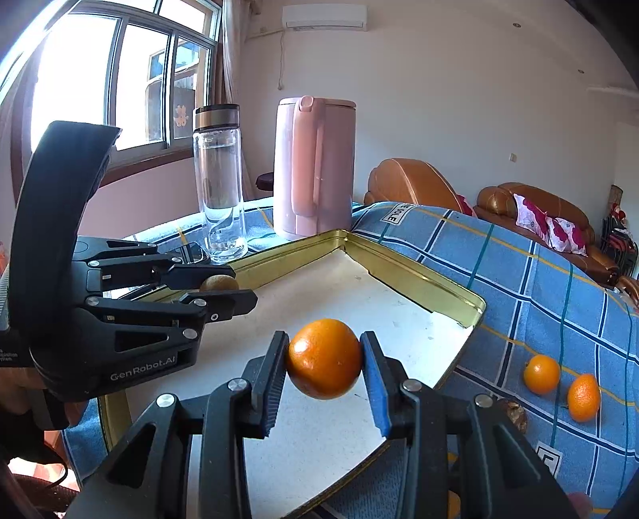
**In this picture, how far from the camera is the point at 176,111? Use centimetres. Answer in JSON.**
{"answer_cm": 130.3}

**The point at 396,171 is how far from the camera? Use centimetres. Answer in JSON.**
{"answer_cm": 127.6}

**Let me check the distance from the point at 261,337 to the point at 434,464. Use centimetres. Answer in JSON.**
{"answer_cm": 17.9}

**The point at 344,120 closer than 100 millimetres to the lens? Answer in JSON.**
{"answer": false}

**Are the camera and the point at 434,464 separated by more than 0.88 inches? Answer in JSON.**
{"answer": true}

